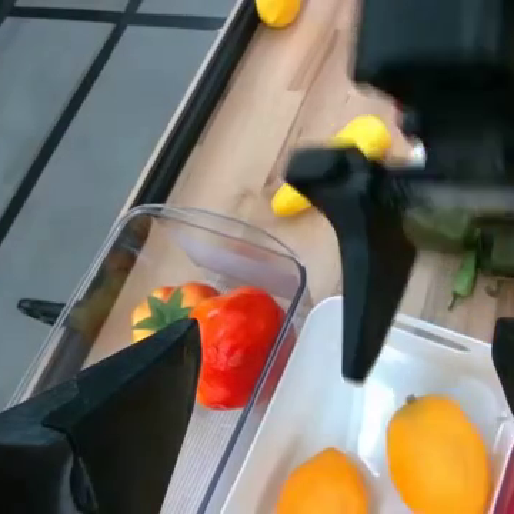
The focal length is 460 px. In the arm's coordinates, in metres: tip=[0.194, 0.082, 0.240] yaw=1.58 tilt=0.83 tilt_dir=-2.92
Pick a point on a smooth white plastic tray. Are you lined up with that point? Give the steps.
Smooth white plastic tray: pixel (326, 413)
Spot straight below the gripper: (396, 433)
Error right in the picture ≈ -0.052 m
Error up in the picture ≈ 0.019 m
Picture right, in the arm's axes = (cos(yaw), sin(yaw)) = (cos(1.58), sin(1.58)) = (-0.009, 1.000)
Picture up, in the arm's axes = (-sin(yaw), cos(yaw)) = (-1.000, -0.009)
Move = error right · picture right + error up · picture up = -0.052 · (-0.009, 1.000) + 0.019 · (-1.000, -0.009) = (-0.019, -0.052) m
Goal = tip + move = (0.194, 0.082) + (-0.019, -0.052) = (0.175, 0.030) m
Length of the move = √((-0.019)² + (-0.052)²) = 0.055 m
Lined up (within 0.02 m)? 0.055 ≥ 0.02, so no
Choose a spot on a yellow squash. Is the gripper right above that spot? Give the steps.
Yellow squash: pixel (434, 444)
Spot straight below the gripper: (396, 433)
Error right in the picture ≈ 0.022 m
Error up in the picture ≈ -0.007 m
Picture right, in the arm's axes = (cos(yaw), sin(yaw)) = (cos(1.58), sin(1.58)) = (-0.009, 1.000)
Picture up, in the arm's axes = (-sin(yaw), cos(yaw)) = (-1.000, -0.009)
Move = error right · picture right + error up · picture up = 0.022 · (-0.009, 1.000) + (-0.007) · (-1.000, -0.009) = (0.007, 0.022) m
Goal = tip + move = (0.194, 0.082) + (0.007, 0.022) = (0.201, 0.104) m
Length of the move = √(0.007² + 0.022²) = 0.023 m
Lined up (within 0.02 m)? 0.023 ≥ 0.02, so no
